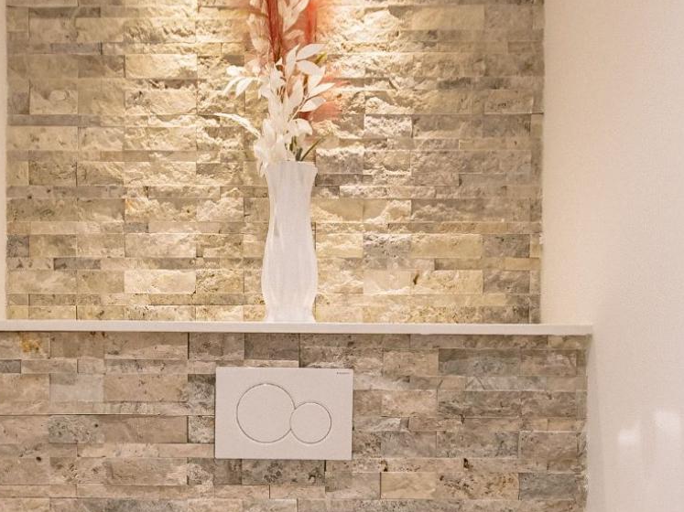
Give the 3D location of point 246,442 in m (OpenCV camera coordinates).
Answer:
(-0.18, 0.34, 1.68)

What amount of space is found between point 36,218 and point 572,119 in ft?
3.72

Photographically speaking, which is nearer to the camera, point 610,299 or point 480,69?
point 610,299

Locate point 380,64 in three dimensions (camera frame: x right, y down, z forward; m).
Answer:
(0.08, -0.41, 2.09)

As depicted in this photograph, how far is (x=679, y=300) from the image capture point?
4.62ft

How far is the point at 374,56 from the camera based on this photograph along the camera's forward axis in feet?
6.86

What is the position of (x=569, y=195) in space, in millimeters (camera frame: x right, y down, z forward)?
(448, -116, 1919)

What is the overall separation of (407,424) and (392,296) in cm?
39

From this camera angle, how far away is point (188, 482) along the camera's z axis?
1.68m

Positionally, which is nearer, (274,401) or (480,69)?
(274,401)

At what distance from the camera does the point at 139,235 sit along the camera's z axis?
6.62 ft

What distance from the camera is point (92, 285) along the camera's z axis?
78.6 inches

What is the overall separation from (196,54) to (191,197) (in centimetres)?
31

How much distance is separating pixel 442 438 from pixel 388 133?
0.70m

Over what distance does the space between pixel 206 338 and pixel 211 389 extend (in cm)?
9

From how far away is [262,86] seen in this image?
189 cm

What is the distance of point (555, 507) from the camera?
1.74 meters

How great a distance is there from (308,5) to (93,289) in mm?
748

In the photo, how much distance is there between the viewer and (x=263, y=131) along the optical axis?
1.90 m

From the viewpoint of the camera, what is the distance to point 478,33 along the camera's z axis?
2111 mm

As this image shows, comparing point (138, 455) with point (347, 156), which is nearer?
point (138, 455)
